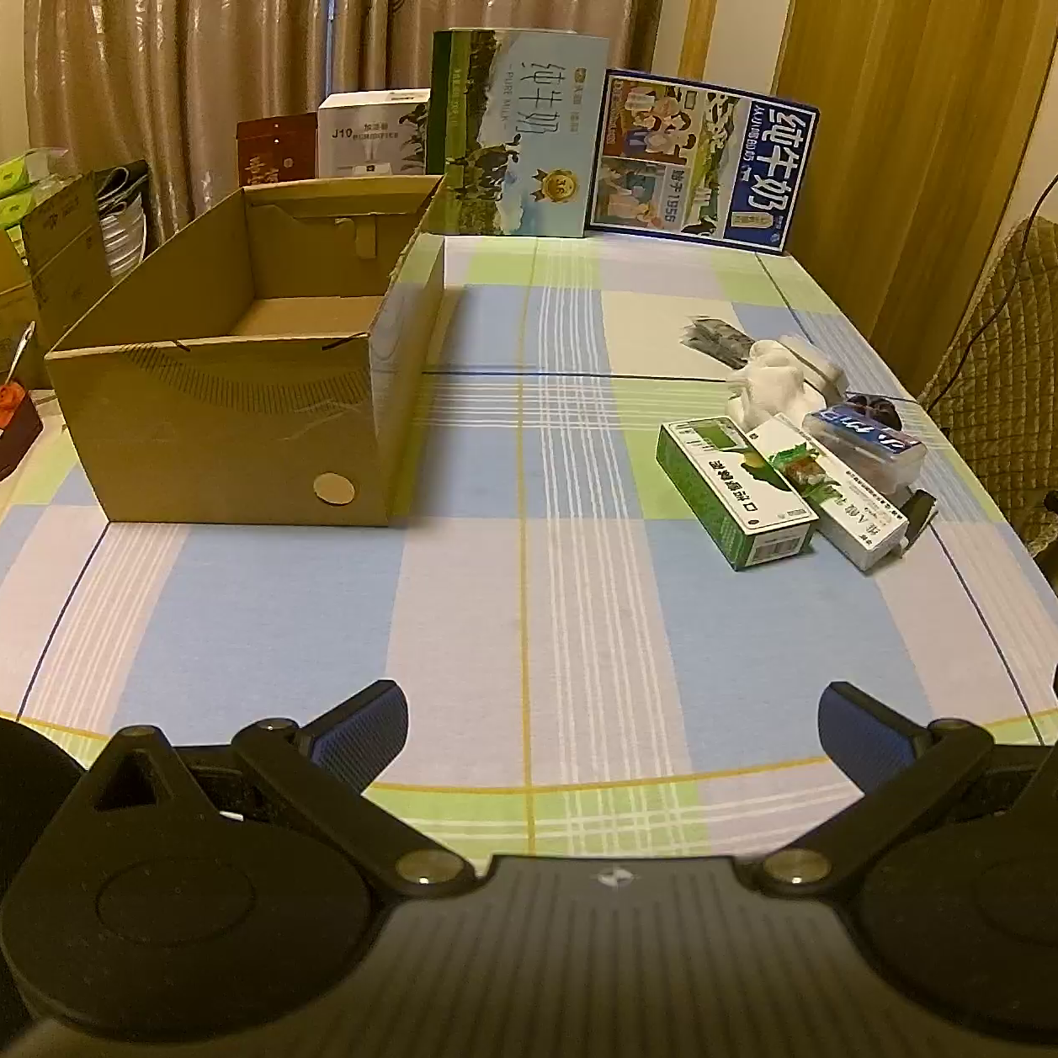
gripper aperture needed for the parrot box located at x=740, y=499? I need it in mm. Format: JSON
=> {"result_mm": 60}
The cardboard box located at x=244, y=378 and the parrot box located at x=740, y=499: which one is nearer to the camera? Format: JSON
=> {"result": "cardboard box"}
